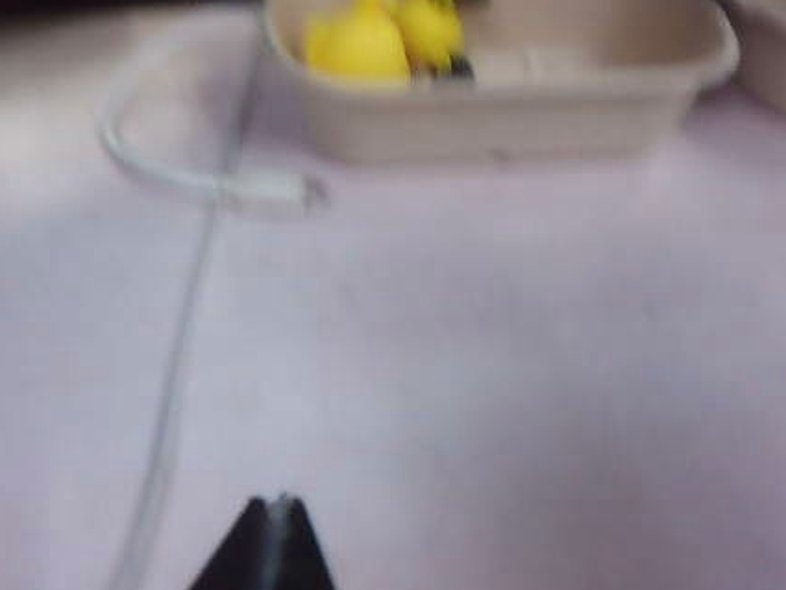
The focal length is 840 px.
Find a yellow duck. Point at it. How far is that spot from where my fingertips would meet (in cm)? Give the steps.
Where the fingertips would meet: pixel (279, 527), depth ≈ 9.5 cm
Yellow duck: pixel (356, 45), depth ≈ 31.6 cm
Forward = object depth − fingertip depth = 31.6 − 9.5 = 22.1 cm
Right of the fingertips ≈ 0.7 cm
Down from the fingertips ≈ -9.3 cm
Total distance = √(forward² + right² + down²) = √(22.1² + 0.7² + (-9.3)²) = 24.0 cm
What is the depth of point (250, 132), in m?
0.351
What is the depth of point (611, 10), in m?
0.379
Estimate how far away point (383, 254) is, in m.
0.296
